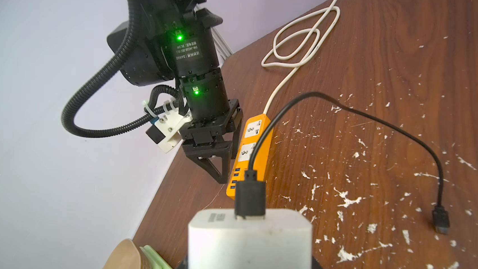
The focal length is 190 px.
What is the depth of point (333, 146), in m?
0.276
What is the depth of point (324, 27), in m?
0.438
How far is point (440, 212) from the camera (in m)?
0.172
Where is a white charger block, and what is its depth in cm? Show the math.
Location: (248, 258)
Endpoints: (188, 257), (311, 257)
Span in the image = 311 - 188 = 123 px
True span ≈ 4.3 cm
Distance = focal length * true span / span in the image = 190 * 4.3 / 123 = 6.6 cm
